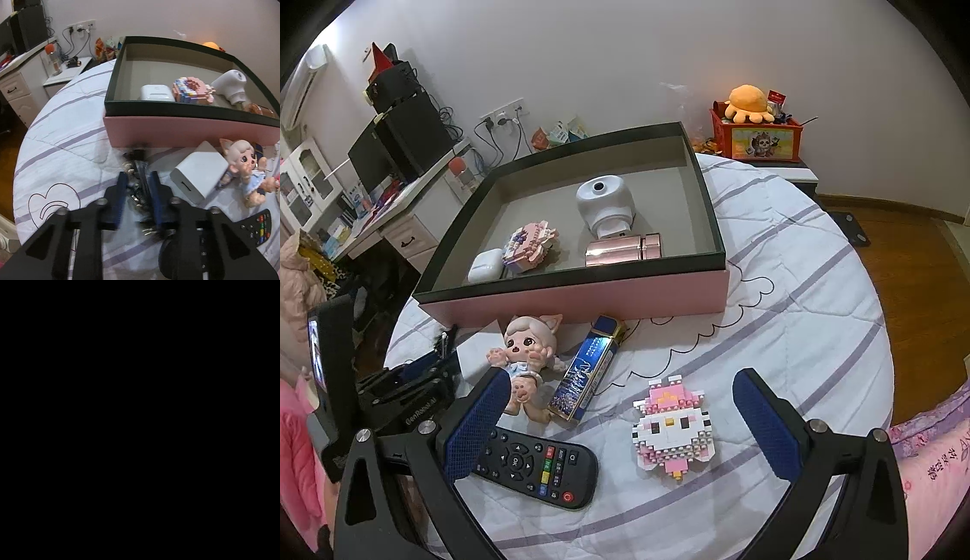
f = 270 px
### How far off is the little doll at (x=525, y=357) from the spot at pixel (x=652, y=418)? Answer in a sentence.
The vector from the spot at pixel (x=652, y=418) to the little doll at (x=525, y=357) has a length of 8.9 cm.

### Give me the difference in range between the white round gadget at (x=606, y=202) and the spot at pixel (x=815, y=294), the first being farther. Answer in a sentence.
Relative to the spot at pixel (x=815, y=294), the white round gadget at (x=606, y=202) is further back by 5.0 cm.

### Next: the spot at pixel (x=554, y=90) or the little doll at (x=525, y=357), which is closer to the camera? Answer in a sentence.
Looking at the spot at pixel (x=554, y=90) and the little doll at (x=525, y=357), the camera sits closer to the little doll at (x=525, y=357).

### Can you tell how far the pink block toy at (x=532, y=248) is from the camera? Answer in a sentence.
Relative to the camera, the pink block toy at (x=532, y=248) sits at a depth of 23.5 cm.

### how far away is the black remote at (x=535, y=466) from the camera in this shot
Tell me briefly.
The black remote at (x=535, y=466) sits 14.0 cm from the camera.

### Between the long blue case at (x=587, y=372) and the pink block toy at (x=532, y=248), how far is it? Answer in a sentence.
The distance from the pink block toy at (x=532, y=248) to the long blue case at (x=587, y=372) is 12.9 cm.

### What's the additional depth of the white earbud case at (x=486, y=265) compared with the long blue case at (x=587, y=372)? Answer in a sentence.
From the viewpoint, the white earbud case at (x=486, y=265) is farther than the long blue case at (x=587, y=372) by approximately 7.9 cm.

